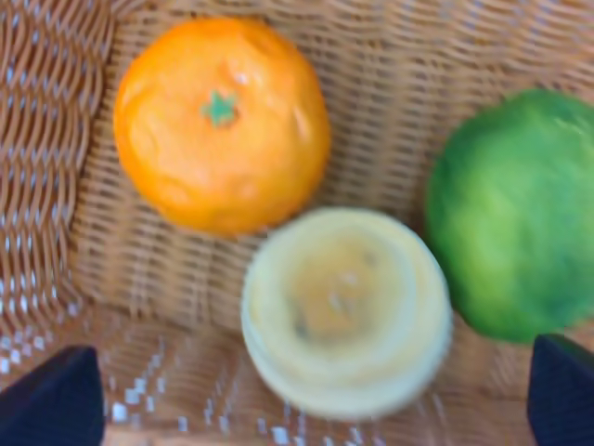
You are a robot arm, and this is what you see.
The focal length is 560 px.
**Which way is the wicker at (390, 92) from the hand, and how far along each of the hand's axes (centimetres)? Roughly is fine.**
Right by 3cm / up by 4cm / forward by 13cm

